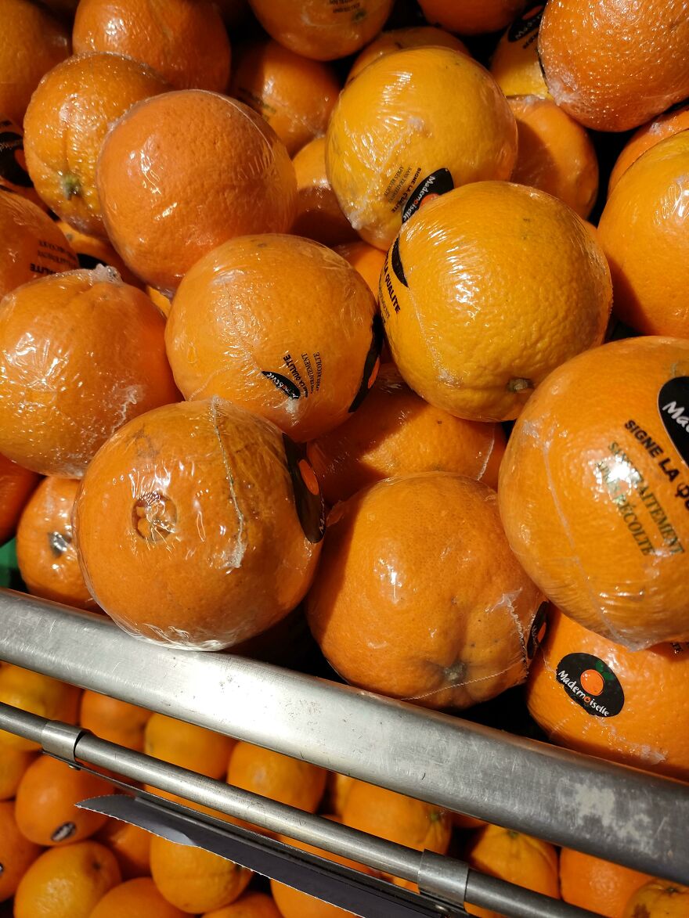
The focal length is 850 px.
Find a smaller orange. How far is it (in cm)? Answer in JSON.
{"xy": [57, 802], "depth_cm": 61.5}
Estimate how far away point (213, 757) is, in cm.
57.6
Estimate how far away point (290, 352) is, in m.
0.415
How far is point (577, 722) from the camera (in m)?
0.400
